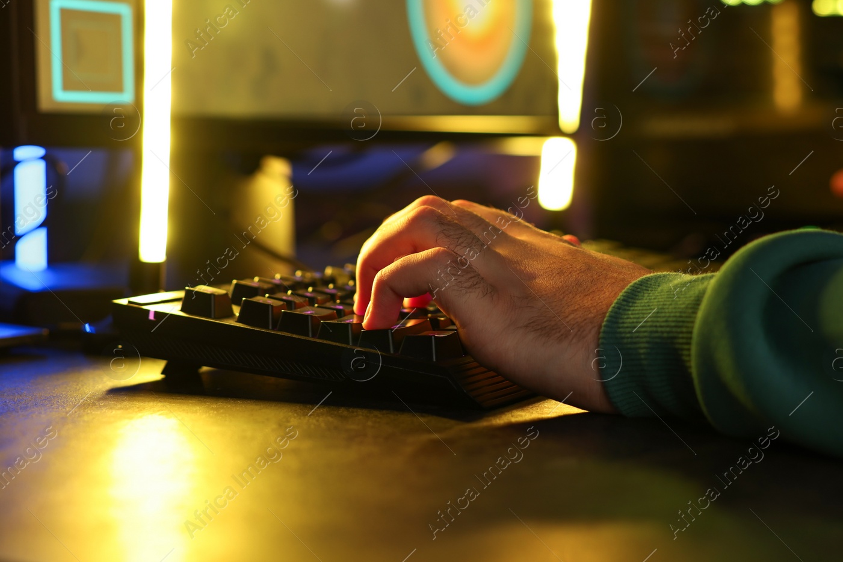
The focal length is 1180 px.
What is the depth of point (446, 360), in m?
0.57
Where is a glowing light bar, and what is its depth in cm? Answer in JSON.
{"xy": [572, 35], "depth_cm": 109.1}
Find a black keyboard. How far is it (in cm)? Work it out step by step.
Location: (311, 338)
Opposite edges: (112, 306), (531, 393)
Span in the image = √((531 - 112)² + (393 - 306)²) = 428 px
Real span ≈ 21.6 cm
Depth = focal length × real span / span in the image = 1180 × 21.6 / 428 = 59.6 cm
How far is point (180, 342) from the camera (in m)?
0.61
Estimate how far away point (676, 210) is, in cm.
149.8
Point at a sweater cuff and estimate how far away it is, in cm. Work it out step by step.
Location: (653, 345)
Opposite edges: (641, 415), (664, 272)
Span in the image = √((664 - 641)² + (415 - 272)²) = 145 px
Real span ≈ 6.8 cm
Depth = focal length × real span / span in the image = 1180 × 6.8 / 145 = 55.3 cm
